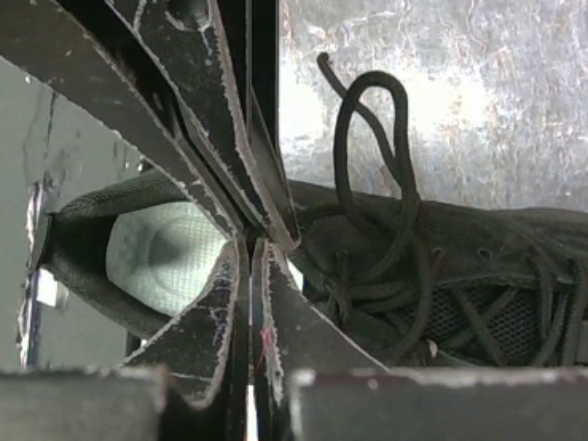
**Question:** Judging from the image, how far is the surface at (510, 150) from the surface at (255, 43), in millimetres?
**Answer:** About 163 millimetres.

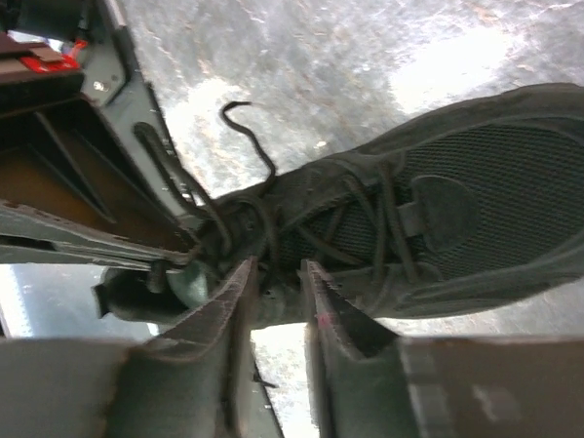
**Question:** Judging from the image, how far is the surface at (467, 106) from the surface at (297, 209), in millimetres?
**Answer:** About 84 millimetres.

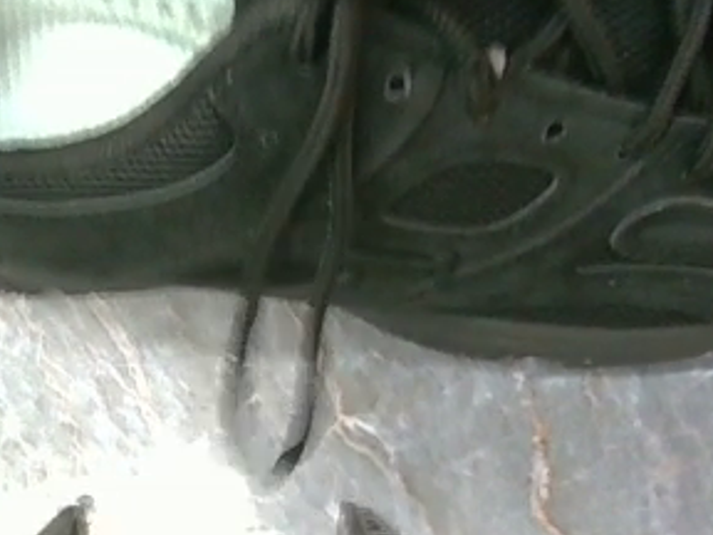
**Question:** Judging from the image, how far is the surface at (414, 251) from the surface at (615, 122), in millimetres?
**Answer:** About 42 millimetres.

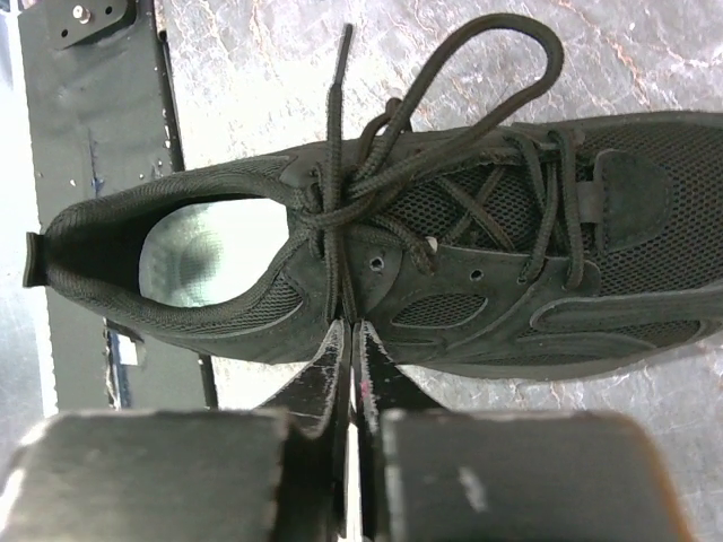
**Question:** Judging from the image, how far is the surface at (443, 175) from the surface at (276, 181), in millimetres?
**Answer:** About 51 millimetres.

